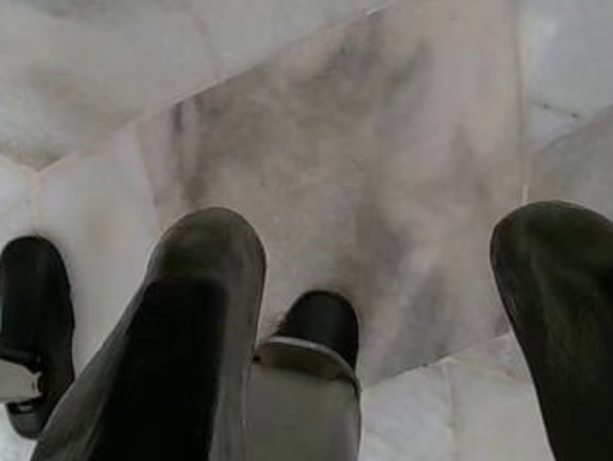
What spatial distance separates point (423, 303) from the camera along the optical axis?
0.62 metres

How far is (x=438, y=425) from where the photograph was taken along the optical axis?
2.047ft

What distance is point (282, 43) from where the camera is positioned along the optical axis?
2.063 feet

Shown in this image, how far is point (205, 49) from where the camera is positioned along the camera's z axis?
63.5 cm

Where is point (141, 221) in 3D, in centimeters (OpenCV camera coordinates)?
(-15.6, -0.8, 64.5)

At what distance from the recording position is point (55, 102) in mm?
650

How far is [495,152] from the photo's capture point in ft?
2.02

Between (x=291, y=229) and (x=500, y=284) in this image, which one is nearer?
(x=500, y=284)

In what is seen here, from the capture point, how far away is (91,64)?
2.117 ft

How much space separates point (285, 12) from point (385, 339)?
1.016 ft

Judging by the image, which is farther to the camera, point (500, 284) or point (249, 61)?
point (249, 61)

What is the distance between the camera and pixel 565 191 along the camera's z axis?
61.3 centimetres

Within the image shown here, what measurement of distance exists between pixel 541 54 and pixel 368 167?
7.09 inches

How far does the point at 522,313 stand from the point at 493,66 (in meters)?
0.56

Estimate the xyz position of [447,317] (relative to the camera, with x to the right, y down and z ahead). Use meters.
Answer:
(0.123, 0.077, 0.622)

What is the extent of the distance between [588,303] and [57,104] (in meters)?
0.65

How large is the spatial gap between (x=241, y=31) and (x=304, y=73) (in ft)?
0.23

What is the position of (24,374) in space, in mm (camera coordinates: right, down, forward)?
(-243, 124, 585)

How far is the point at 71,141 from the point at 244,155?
170 mm

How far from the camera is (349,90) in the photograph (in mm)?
625
